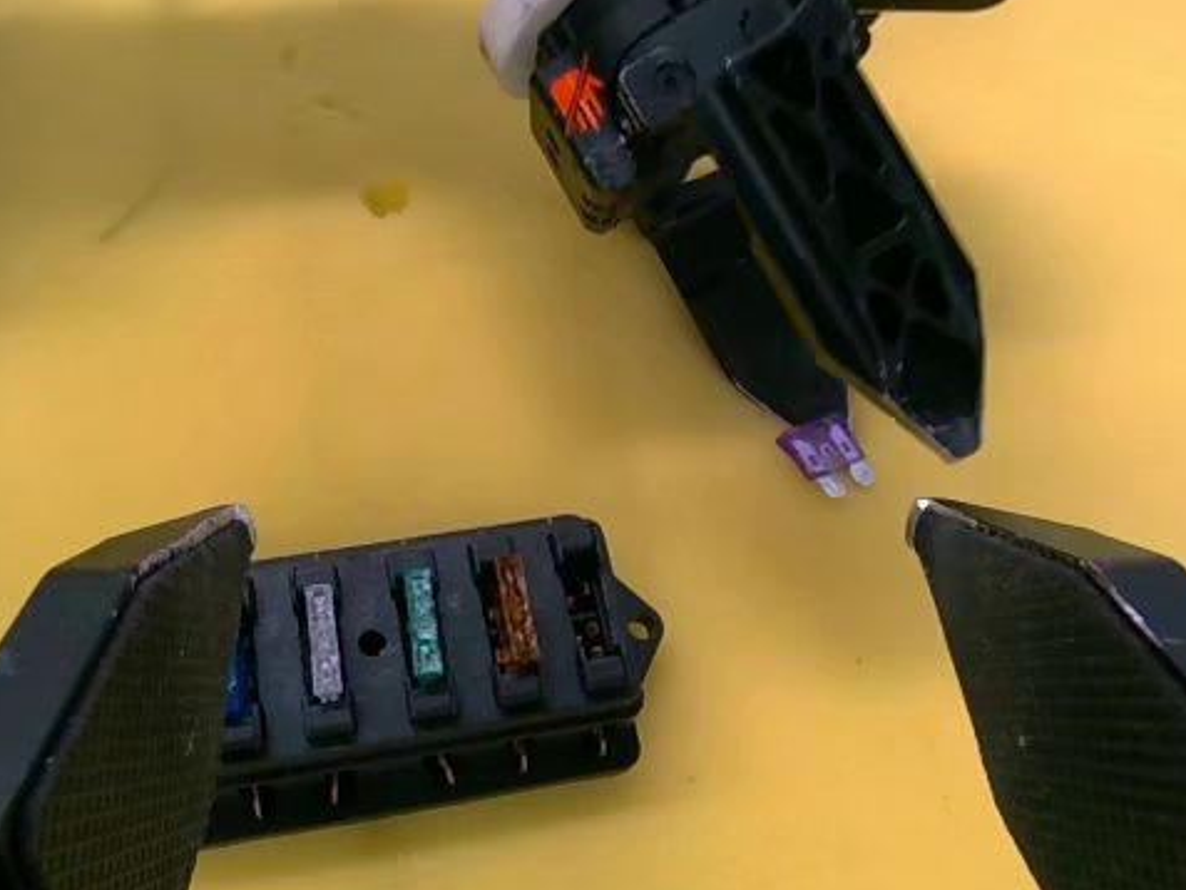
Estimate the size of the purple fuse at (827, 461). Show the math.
True span ≈ 1.7 cm
Opposite edges: (809, 424), (843, 493)
Apparent span = sqrt((843 - 809)^2 + (493 - 424)^2) = 77 px
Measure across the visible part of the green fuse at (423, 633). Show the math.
True span ≈ 2.0 cm
Opposite edges: (416, 569), (430, 688)
Apparent span = sqrt((430 - 416)^2 + (688 - 569)^2) = 120 px
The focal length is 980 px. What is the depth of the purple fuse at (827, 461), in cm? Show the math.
Distance = focal length * true span / apparent span = 980 * 1.7 / 77 = 21.6 cm
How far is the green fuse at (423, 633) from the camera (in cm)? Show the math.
Distance = focal length * true span / apparent span = 980 * 2.0 / 120 = 16.3 cm
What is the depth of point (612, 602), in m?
0.171
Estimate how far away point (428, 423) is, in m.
0.215
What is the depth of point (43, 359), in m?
0.213
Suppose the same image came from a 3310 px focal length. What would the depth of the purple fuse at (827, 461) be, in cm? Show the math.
Distance = focal length * true span / apparent span = 3310 * 1.7 / 77 = 73.1 cm
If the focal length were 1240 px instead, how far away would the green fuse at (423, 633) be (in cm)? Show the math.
Distance = focal length * true span / apparent span = 1240 * 2.0 / 120 = 20.7 cm
